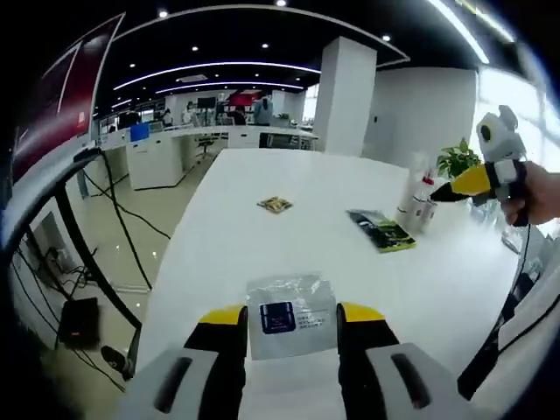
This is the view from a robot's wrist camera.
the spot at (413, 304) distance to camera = 7.8 in.
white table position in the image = (263, 254)
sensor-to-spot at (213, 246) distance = 10.5 in.
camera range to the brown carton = Not visible.
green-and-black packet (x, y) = (381, 231)
